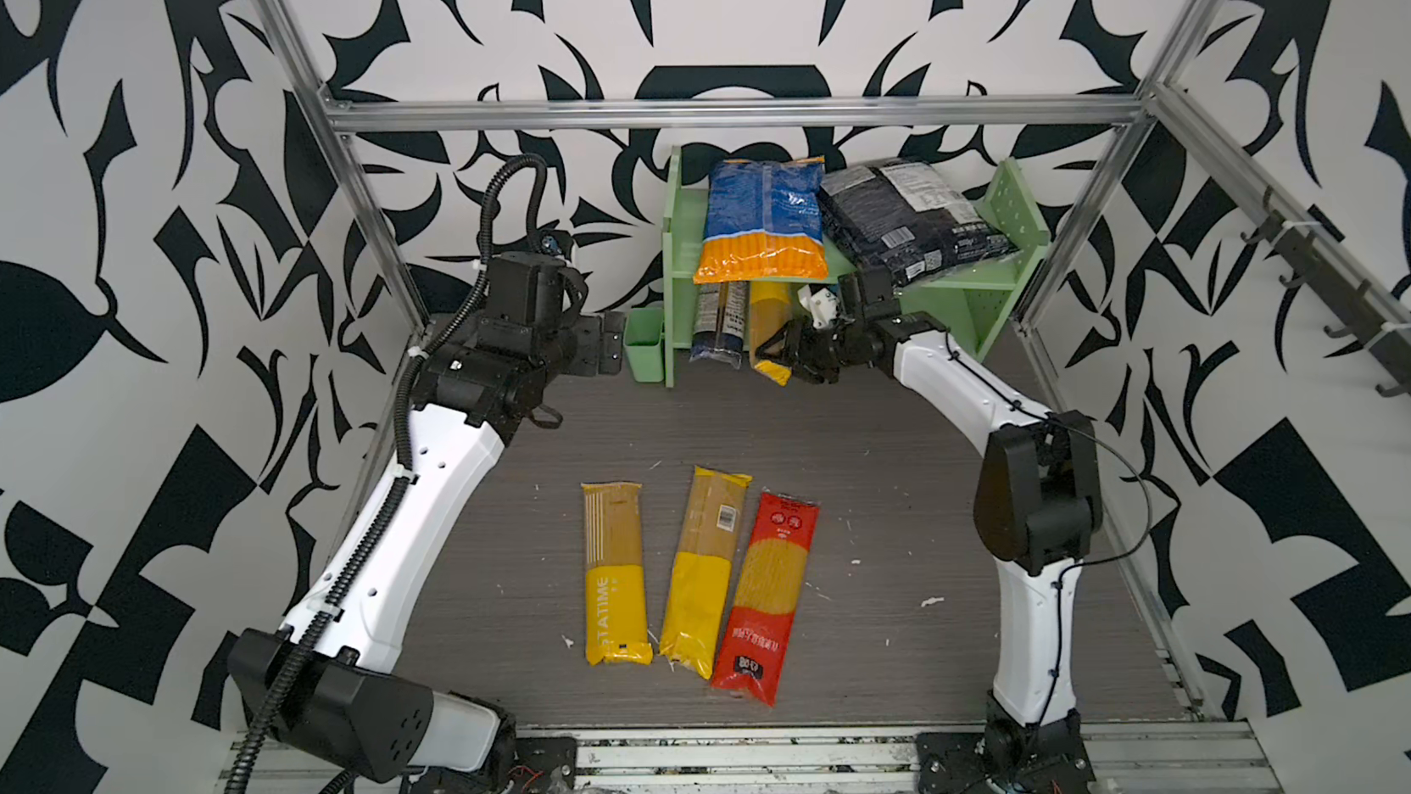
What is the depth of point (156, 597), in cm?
68.1
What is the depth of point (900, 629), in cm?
85.7
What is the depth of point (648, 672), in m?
0.824
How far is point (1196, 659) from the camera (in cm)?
86.9
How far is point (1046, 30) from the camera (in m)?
0.886
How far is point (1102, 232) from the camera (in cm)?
106.3
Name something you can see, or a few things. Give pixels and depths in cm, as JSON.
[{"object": "red spaghetti pack", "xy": [756, 641], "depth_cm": 82.1}]
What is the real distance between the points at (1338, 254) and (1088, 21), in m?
0.435
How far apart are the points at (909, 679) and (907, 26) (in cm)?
86.8
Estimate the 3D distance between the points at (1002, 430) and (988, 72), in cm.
61.7
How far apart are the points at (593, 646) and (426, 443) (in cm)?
47.0
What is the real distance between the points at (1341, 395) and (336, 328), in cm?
129.3
